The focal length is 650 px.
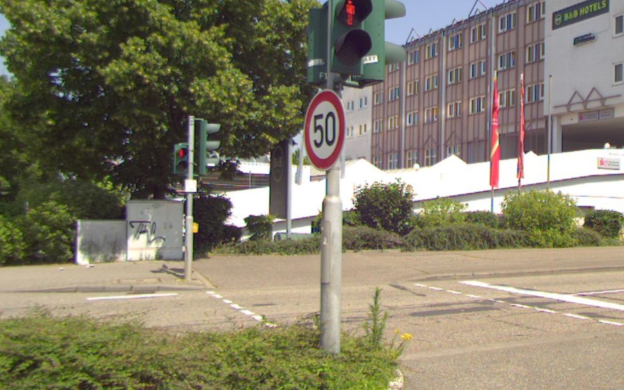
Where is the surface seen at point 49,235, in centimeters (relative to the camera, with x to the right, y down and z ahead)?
(-649, 98, 1747)

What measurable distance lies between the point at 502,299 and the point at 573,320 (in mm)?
2328

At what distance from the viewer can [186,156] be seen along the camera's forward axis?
47.1 ft

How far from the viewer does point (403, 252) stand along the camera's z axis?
62.9 ft

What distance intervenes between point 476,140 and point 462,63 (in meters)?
6.84

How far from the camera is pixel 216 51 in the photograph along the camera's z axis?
16.2 meters

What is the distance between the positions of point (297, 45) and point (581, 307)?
13.0m

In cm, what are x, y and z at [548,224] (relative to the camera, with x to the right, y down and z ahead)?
(867, 104, 2286)

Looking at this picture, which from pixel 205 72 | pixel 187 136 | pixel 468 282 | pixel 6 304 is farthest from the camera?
pixel 187 136

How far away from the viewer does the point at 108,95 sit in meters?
17.3

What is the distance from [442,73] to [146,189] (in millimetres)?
42570

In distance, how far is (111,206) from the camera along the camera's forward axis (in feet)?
60.7

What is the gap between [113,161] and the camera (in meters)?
19.3

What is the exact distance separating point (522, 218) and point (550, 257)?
15.2 feet

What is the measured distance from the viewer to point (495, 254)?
1883 cm

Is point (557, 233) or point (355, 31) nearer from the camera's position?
point (355, 31)

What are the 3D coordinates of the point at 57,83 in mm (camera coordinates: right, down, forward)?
(-7496, -3218, 20819)

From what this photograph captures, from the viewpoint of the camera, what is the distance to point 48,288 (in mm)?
13430

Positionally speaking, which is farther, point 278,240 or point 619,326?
point 278,240

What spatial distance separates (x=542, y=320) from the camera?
853cm

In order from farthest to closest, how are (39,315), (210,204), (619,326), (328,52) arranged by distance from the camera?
1. (328,52)
2. (210,204)
3. (39,315)
4. (619,326)

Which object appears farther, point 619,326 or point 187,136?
point 187,136

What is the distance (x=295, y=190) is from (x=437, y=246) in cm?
925
